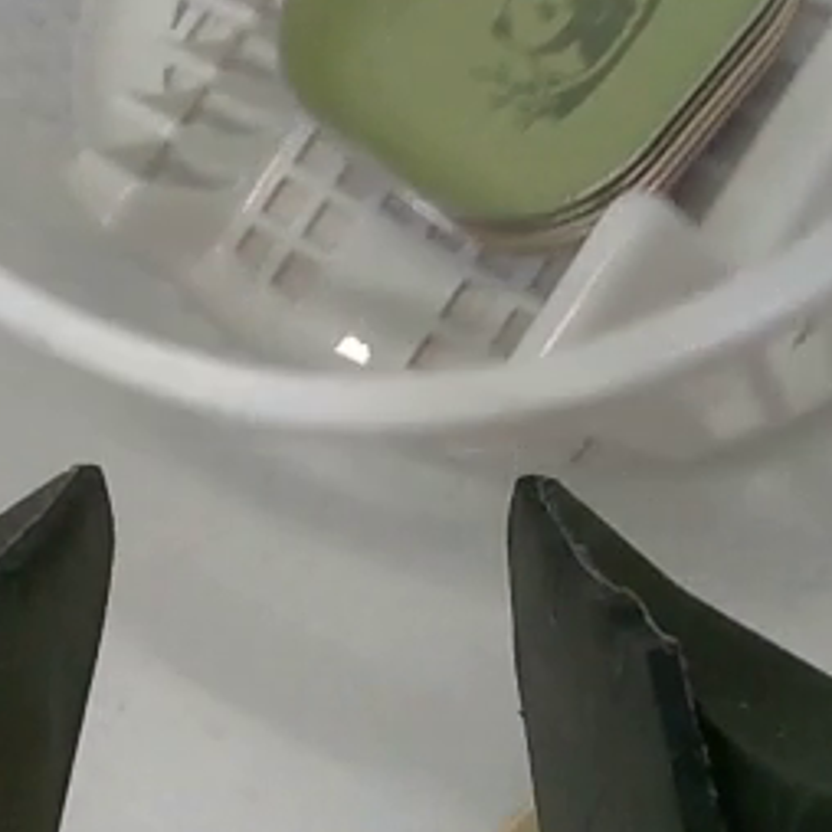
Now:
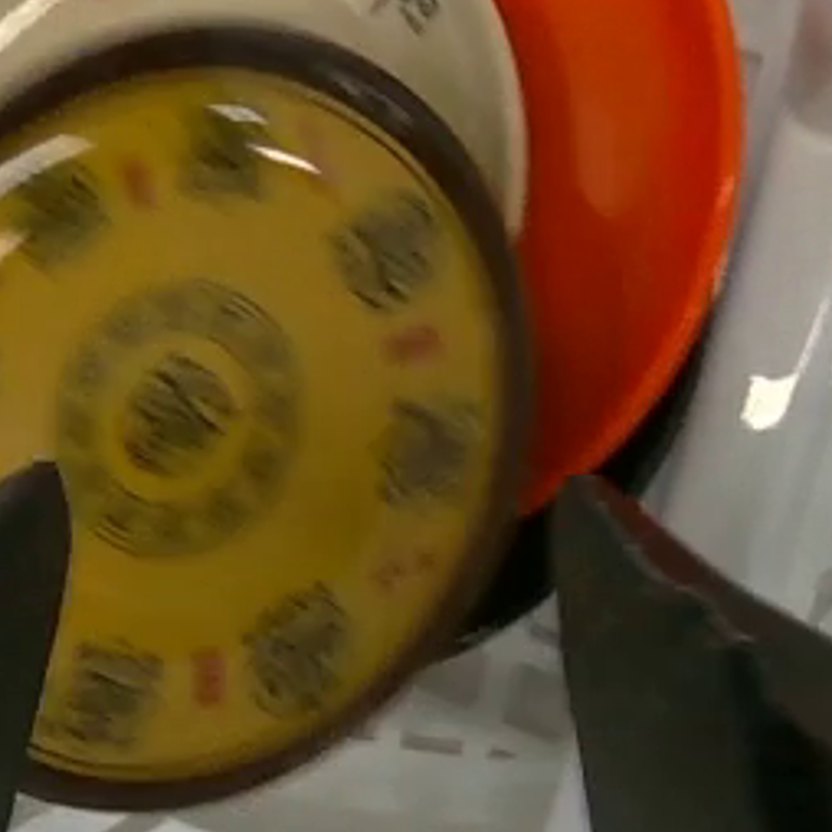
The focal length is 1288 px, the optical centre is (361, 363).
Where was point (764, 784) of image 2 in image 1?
on the gripper
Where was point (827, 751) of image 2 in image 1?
on the gripper
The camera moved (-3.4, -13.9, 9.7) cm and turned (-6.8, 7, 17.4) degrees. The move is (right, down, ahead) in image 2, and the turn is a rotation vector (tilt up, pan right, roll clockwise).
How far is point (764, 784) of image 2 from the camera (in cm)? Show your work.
Match in image 1: it moves with the camera, so can't triangulate
Depth ~ 7.8 cm
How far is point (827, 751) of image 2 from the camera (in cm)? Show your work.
Match in image 1: it moves with the camera, so can't triangulate
Depth ~ 7.2 cm
